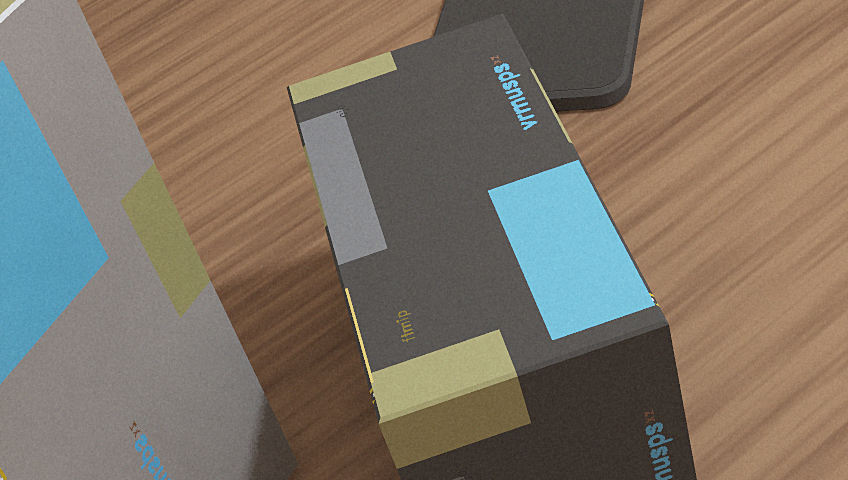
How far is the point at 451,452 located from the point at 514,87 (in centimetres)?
10.5

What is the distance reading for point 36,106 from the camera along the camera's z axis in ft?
0.897

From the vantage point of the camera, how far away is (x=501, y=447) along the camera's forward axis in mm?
299

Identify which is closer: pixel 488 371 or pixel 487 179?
pixel 488 371

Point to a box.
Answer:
(487, 272)

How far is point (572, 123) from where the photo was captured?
17.87 inches

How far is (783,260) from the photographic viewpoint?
0.388 m

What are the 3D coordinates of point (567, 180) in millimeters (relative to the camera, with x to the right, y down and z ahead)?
(33, -14, 326)

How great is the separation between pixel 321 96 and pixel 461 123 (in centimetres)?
4.4

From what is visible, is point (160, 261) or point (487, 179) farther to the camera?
point (487, 179)

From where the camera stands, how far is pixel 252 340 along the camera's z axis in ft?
1.363

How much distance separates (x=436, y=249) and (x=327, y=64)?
20.8cm

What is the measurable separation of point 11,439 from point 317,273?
0.523 ft

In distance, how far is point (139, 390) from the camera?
0.314 m

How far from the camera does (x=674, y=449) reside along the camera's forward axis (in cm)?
31.2

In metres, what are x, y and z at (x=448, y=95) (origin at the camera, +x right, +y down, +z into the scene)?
(0.006, -0.037, 0.361)

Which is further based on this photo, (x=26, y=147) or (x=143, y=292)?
(x=143, y=292)

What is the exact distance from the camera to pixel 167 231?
31.3cm
